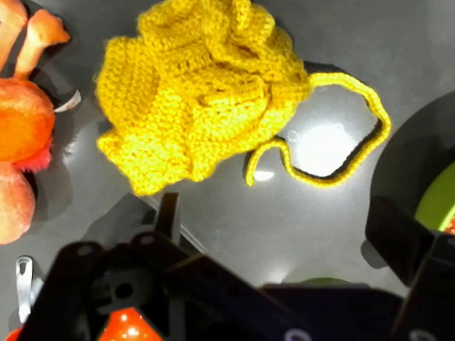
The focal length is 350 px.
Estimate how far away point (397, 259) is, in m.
0.136
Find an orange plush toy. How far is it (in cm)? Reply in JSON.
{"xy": [2, 118], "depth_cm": 28.1}
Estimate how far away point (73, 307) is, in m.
0.084
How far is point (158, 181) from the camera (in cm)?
31.1
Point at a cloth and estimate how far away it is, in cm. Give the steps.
Position in the image: (200, 94)
Endpoints: (98, 100), (368, 86)
Apparent span = √((368 − 98)² + (100 − 86)²) = 270 px
Actual span ≈ 23.0 cm
Distance = focal length × actual span ÷ apparent span = 350 × 23.0 ÷ 270 = 29.8 cm
